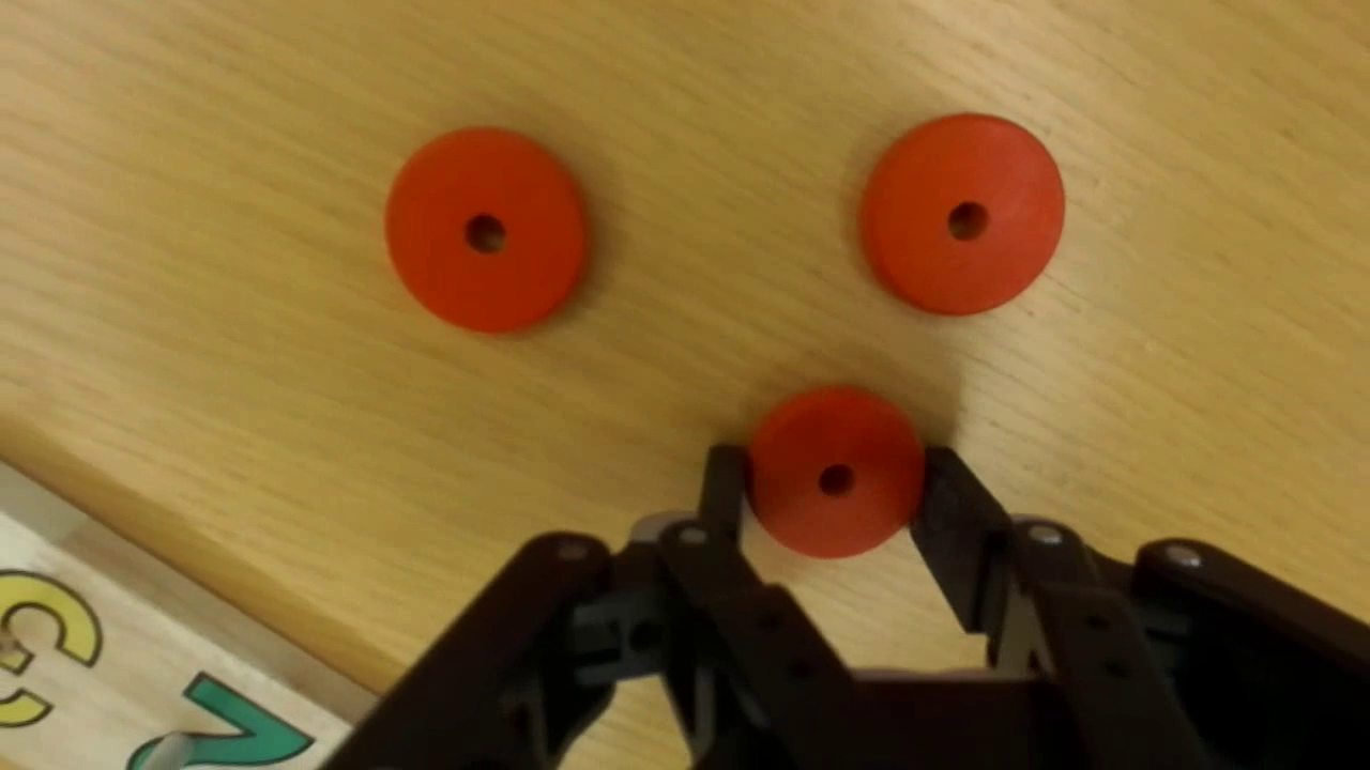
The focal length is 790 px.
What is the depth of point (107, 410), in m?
0.16
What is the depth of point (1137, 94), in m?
0.15
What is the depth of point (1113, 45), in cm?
14.6
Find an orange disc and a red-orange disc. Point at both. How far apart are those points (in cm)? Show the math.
Orange disc: pixel (483, 206), depth ≈ 14.1 cm
Red-orange disc: pixel (835, 450), depth ≈ 15.9 cm
Offset in the image plane ≈ 8.0 cm
Depth offset = 15.9 - 14.1 = 1.8 cm
Distance = √(offset in the image plane² + depth offset²) = √(8.0² + 1.8²) = 8.2 cm
